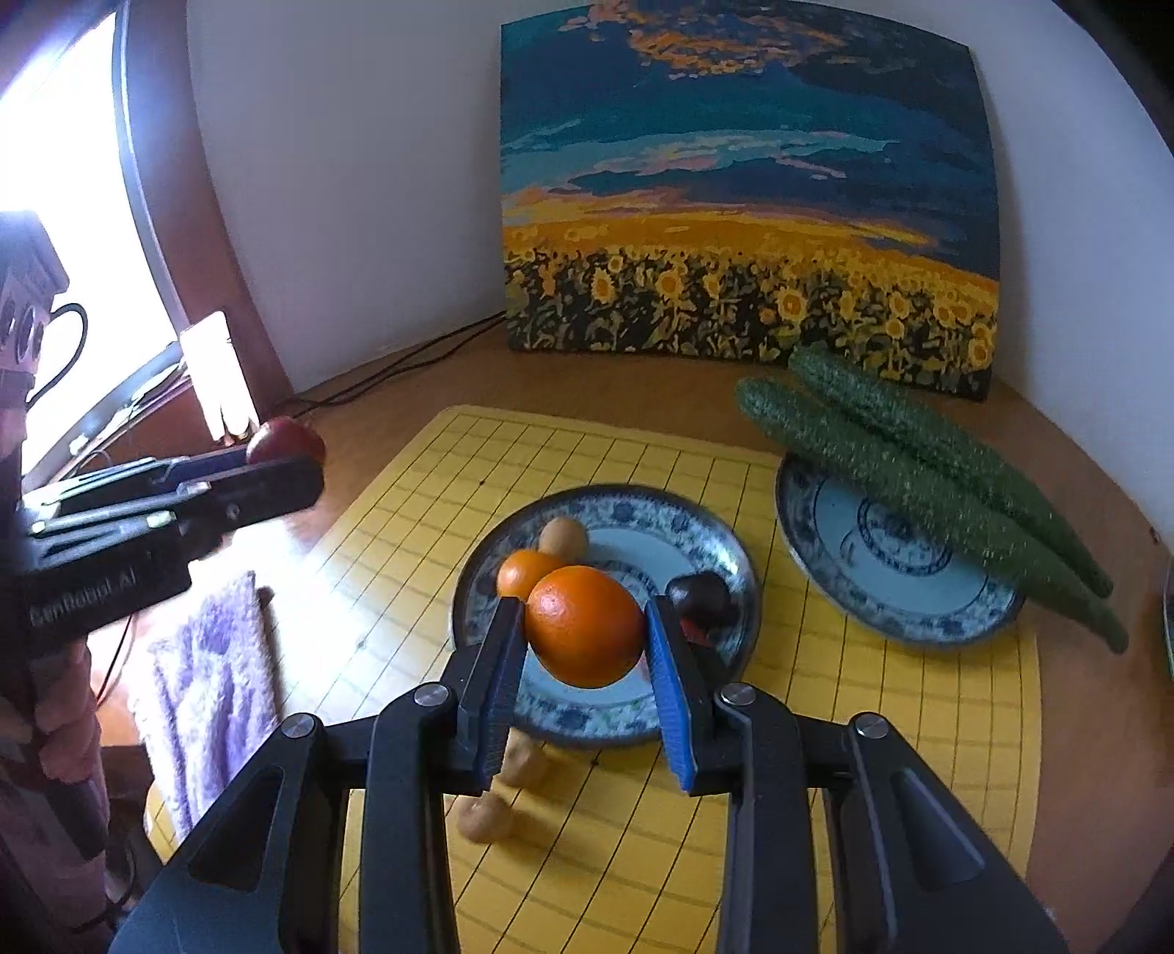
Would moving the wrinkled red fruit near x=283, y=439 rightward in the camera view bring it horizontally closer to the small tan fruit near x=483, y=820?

yes

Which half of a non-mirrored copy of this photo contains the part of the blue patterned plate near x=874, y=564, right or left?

right

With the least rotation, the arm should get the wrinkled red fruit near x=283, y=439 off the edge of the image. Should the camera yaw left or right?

right

